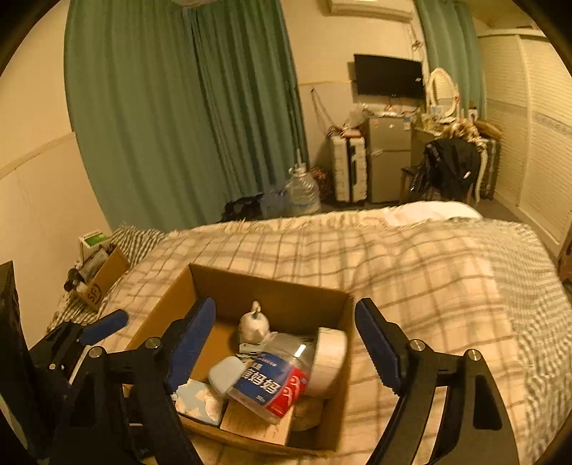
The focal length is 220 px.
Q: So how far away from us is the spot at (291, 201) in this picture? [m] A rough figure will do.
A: 1.74 m.
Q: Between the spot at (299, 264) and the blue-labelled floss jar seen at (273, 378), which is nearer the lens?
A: The blue-labelled floss jar seen at (273, 378).
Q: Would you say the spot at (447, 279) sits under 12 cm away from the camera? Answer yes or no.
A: No.
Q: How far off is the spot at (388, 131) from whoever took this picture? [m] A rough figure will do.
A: 1.56 m.
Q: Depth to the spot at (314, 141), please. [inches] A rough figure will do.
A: 81 in.
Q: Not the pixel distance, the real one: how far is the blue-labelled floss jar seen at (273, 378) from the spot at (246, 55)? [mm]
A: 2446 mm.
